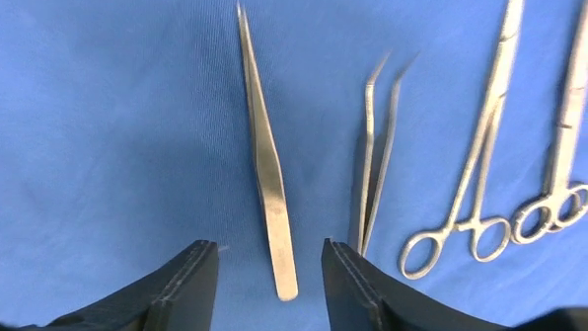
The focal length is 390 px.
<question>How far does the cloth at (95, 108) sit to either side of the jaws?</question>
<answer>left 54 mm</answer>
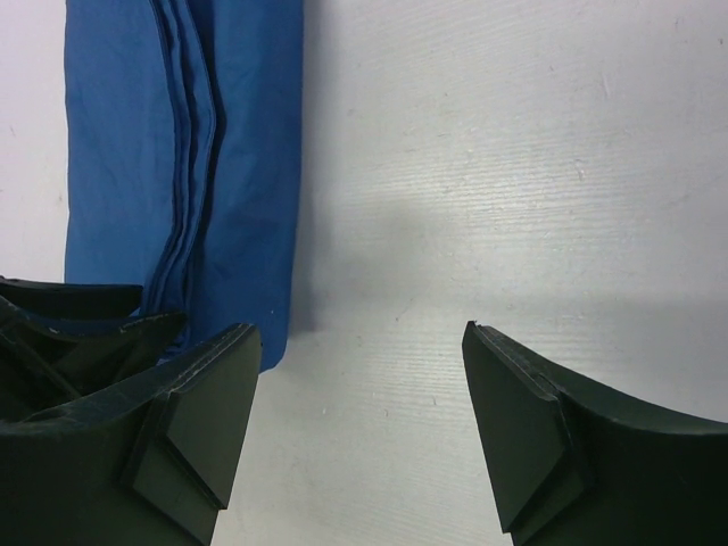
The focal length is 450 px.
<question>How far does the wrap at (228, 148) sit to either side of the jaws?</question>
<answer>left 82 mm</answer>
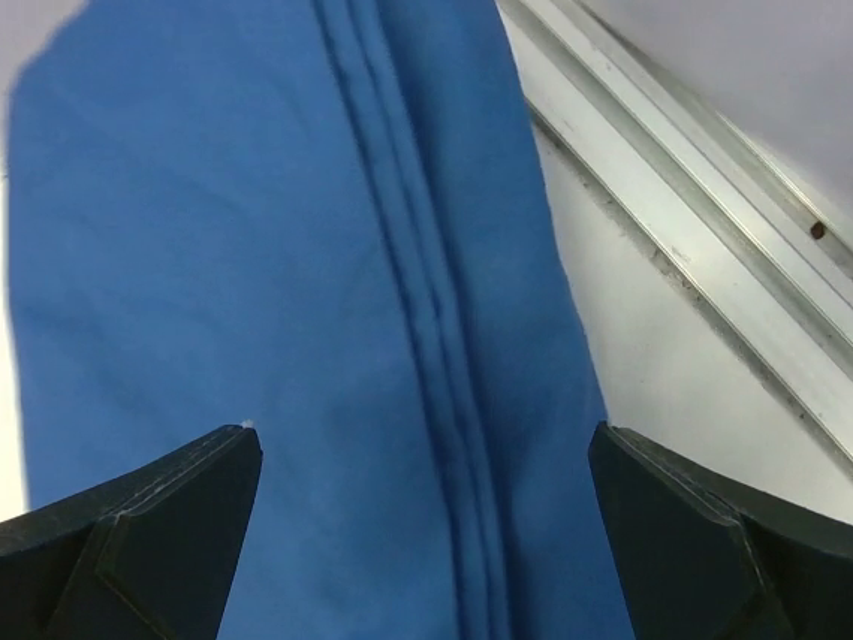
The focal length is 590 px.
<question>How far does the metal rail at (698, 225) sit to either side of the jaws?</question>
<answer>right 113 mm</answer>
